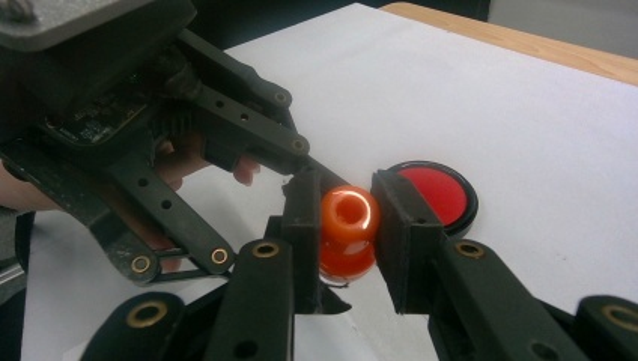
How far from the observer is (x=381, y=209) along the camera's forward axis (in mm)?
85

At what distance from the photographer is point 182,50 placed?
12.3cm

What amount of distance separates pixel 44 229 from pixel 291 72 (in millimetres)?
288

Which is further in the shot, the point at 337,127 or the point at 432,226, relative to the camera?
the point at 337,127

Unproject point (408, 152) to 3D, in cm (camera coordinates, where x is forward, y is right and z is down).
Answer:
(26.9, 7.4, -2.3)

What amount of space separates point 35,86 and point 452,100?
31.2 cm

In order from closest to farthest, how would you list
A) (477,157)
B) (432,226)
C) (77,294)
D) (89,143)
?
(432,226), (89,143), (77,294), (477,157)

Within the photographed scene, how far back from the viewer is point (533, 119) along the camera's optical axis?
27.9 cm

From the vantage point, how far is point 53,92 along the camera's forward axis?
7.8cm

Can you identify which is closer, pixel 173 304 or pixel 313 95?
pixel 173 304

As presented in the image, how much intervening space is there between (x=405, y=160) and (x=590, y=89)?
7.70 inches

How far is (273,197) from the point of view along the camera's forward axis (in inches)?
9.96

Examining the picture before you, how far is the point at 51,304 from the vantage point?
210 mm

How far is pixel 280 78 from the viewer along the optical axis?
391 millimetres

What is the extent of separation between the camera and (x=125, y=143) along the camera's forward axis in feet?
0.340

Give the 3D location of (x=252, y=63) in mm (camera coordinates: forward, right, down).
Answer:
(430, -87, -153)

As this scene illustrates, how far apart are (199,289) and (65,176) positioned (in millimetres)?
127
